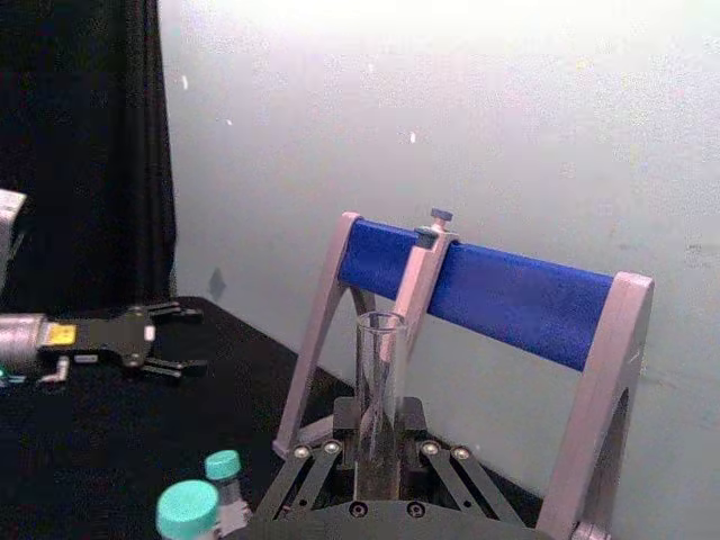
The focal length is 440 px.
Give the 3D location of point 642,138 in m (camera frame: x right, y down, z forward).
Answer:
(0.240, -0.110, 0.369)

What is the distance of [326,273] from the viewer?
19.12 inches

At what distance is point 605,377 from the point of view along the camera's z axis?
0.943 feet

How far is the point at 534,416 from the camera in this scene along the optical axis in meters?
0.473

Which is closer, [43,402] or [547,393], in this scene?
[547,393]

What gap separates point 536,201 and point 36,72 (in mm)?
960

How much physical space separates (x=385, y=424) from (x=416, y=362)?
0.449 meters

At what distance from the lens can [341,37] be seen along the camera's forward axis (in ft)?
1.967

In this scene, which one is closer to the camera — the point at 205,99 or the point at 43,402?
the point at 43,402

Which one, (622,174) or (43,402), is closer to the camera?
(622,174)

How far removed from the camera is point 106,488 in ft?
1.427

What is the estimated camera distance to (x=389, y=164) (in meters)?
0.571

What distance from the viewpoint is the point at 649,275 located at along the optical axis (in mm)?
379

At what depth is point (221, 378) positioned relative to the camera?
661 mm

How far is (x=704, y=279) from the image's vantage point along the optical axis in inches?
13.87

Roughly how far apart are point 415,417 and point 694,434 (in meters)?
0.358

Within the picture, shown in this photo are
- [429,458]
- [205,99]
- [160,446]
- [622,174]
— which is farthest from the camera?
[205,99]

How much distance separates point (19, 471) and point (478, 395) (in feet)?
1.624

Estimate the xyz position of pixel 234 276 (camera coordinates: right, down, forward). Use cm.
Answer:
(-24.9, 1.2, 89.8)

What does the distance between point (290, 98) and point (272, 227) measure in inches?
8.57

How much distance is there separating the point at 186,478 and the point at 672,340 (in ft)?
1.577

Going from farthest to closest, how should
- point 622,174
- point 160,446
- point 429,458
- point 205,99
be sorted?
point 205,99 > point 160,446 > point 622,174 > point 429,458

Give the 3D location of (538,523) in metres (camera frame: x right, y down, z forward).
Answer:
(0.126, 0.177, 0.306)
